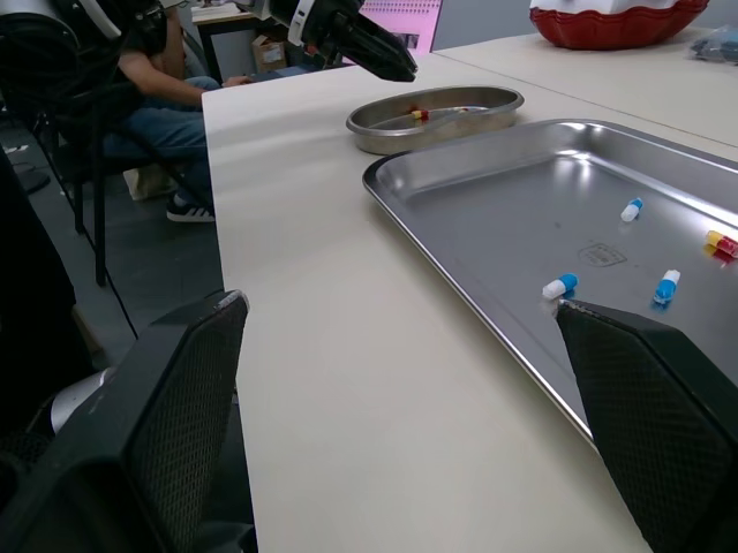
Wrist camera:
Q1. Q: distance between point (422, 531) and point (607, 398)?
A) 8.5cm
B) 17.4cm
A1. A)

Q2. Q: distance between point (464, 88) and point (354, 233)?
A) 60.6cm
B) 28.0cm
A2. B)

Q3. Q: distance between point (476, 176) and point (308, 522)?
A) 44.8cm
B) 28.1cm
A3. B)

Q4. Where along the depth axis is point (464, 88), counting from the camera?
A) 21.1cm
B) 32.1cm
C) 74.3cm
D) 48.8cm
A4. D)

